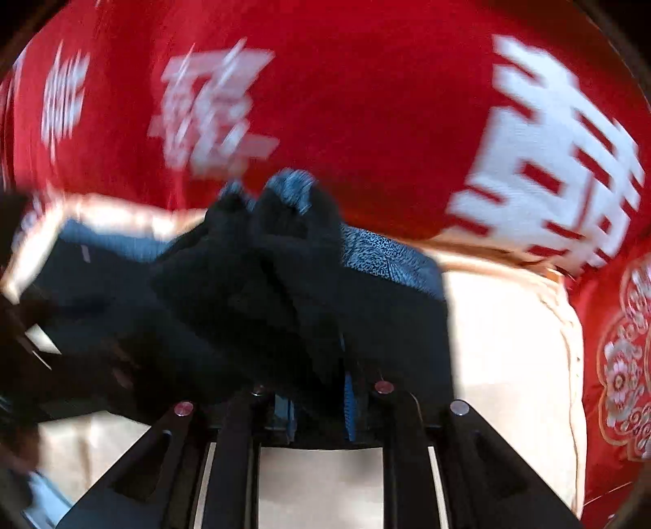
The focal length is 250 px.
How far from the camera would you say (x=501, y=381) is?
0.662 ft

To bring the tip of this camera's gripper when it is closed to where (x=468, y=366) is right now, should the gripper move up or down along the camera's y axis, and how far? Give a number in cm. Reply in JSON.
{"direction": "down", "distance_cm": 5.4}

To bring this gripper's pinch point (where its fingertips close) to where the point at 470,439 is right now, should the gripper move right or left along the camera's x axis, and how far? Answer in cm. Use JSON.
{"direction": "right", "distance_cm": 4.1}

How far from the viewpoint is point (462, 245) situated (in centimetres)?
26.9

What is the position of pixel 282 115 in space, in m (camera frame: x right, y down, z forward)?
(-0.035, -0.152, 0.199)

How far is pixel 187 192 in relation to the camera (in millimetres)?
290

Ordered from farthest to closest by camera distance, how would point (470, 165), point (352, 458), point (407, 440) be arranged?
1. point (470, 165)
2. point (352, 458)
3. point (407, 440)

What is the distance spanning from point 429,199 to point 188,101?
288 mm

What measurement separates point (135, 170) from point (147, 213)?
0.07 m

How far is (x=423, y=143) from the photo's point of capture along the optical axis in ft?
0.64

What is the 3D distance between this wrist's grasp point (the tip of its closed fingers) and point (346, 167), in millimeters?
174

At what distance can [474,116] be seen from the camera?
164 mm

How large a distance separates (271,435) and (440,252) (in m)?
0.27

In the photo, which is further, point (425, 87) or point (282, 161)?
point (282, 161)

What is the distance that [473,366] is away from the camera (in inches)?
8.31

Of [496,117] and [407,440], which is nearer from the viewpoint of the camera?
[407,440]

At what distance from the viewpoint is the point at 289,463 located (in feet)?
0.50

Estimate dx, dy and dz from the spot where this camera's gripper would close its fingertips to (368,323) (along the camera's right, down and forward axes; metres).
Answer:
(0.032, -0.006, 0.035)

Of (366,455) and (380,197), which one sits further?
(380,197)

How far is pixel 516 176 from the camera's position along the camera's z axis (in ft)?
0.62

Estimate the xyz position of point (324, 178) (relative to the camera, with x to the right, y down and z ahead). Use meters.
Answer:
(0.005, -0.099, 0.239)

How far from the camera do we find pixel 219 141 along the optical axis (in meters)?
0.23

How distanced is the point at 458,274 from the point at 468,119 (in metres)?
0.17

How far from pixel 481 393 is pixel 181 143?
0.43m

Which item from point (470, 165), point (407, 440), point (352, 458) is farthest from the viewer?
point (470, 165)

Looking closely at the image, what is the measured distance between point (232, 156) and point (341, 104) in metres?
0.13

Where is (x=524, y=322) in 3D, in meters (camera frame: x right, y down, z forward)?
(0.263, 0.057, 0.237)
